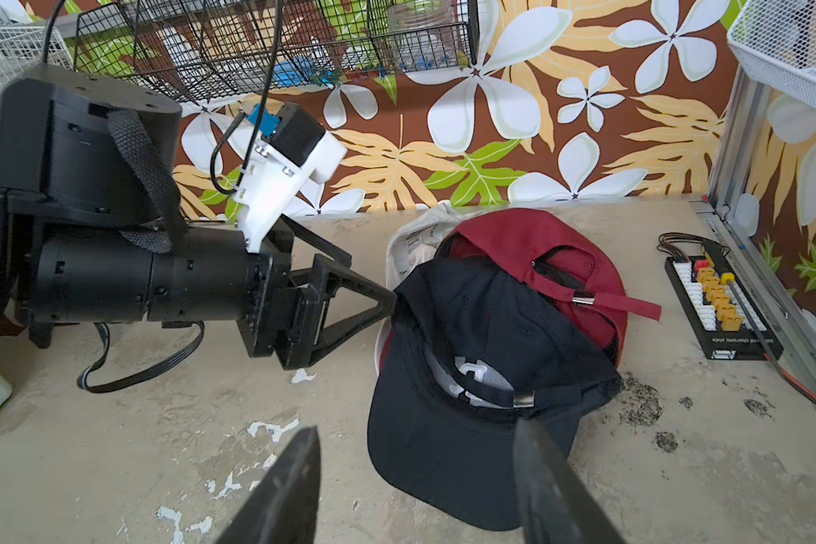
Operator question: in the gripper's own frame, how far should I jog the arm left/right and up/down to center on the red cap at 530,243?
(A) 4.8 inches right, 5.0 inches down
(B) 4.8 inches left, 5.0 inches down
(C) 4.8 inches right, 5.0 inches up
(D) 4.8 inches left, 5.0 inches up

(A)

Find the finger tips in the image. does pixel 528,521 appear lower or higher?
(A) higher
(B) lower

(B)

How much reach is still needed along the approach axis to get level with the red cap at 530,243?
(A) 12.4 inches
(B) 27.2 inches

(A)

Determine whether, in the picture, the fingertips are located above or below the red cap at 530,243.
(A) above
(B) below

(B)

